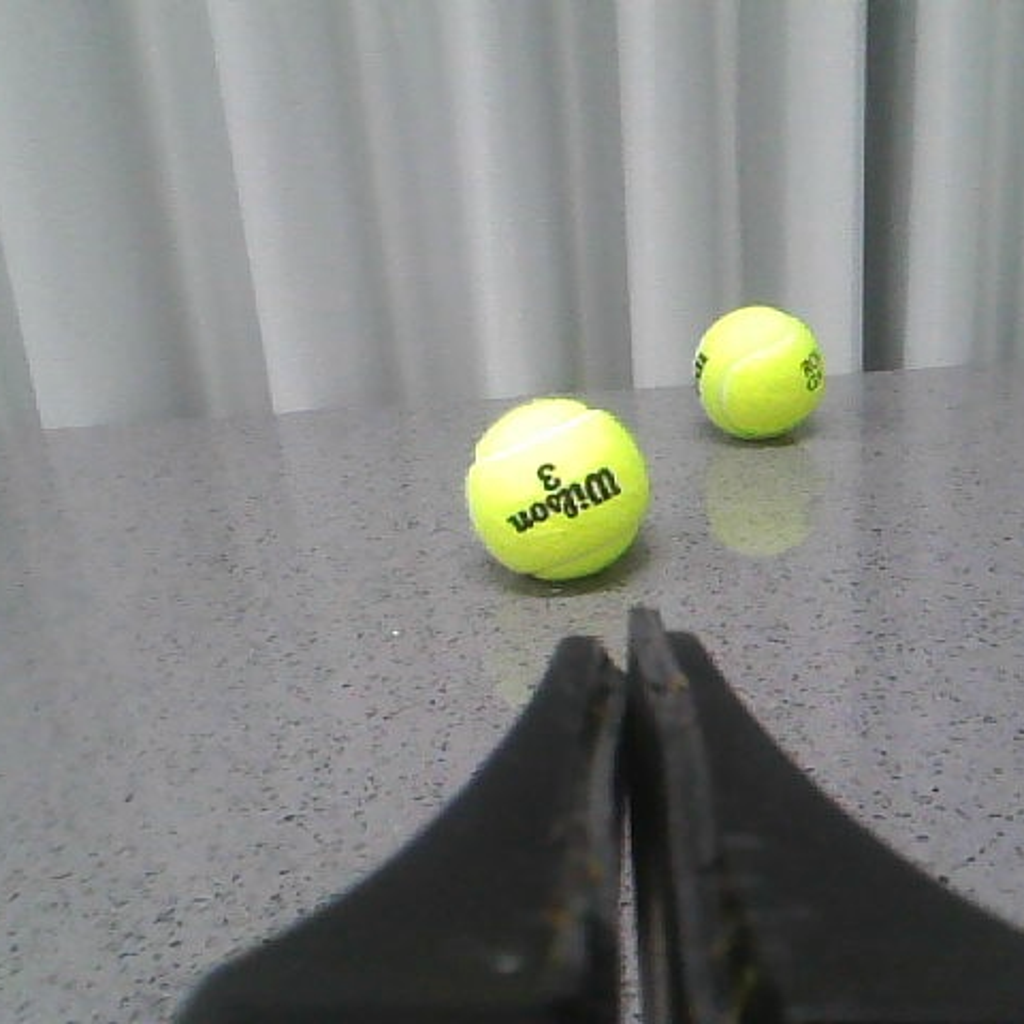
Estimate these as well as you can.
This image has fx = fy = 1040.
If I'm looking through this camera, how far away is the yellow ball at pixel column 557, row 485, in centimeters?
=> 36.7 cm.
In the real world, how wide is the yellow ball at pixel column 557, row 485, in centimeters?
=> 6.4 cm.
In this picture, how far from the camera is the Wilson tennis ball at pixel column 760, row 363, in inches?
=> 20.4 in.
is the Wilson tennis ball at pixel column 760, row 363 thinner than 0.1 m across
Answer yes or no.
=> Yes.
